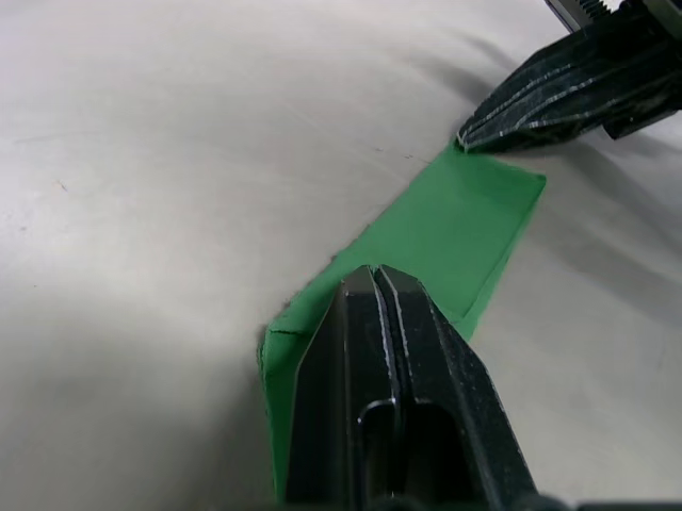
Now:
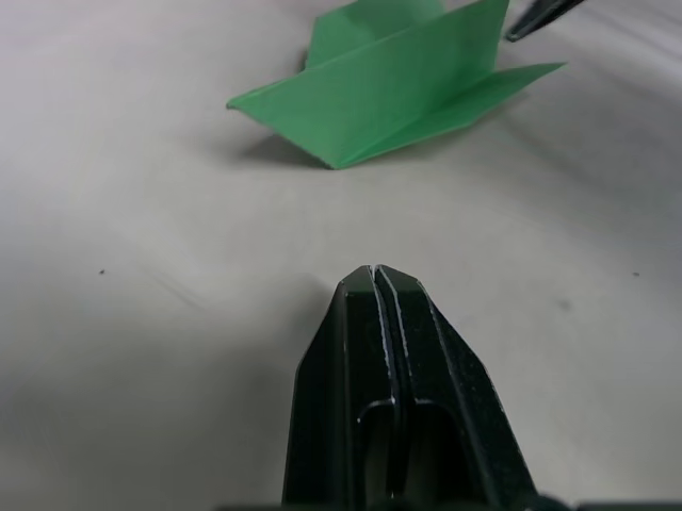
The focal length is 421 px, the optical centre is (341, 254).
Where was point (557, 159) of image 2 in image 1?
[565, 248]
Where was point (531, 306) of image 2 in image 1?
out of view
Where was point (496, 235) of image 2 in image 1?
[510, 398]
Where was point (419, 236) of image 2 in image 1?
hidden
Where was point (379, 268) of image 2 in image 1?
on the gripper
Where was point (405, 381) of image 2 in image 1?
on the gripper
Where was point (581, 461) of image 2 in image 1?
out of view
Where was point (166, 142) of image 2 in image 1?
out of view
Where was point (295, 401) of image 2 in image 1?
on the gripper
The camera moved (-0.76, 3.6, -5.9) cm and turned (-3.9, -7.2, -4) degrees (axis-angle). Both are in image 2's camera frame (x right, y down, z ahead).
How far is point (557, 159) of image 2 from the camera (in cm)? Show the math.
In image 1: (565, 248)
Lens distortion: small
Without the rotation = (565, 248) rotated by (3.9, 7.2, 4) degrees = (640, 237)
Shift in x = 640 − 557 = 83 px
Pixels from centre = 640 − 341 = 299 px
Depth = (focal length × move right − pixels from centre × move ahead) ÷ shift = (421 × (-0.76) − 299 × (-5.9)) ÷ 83 = (-319.96 − (-1764.1)) ÷ 83 = 1444.14 ÷ 83 = 17.4 cm
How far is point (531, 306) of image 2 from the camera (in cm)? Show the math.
In image 1: out of view, so can't triangulate
Depth ≈ 13.6 cm
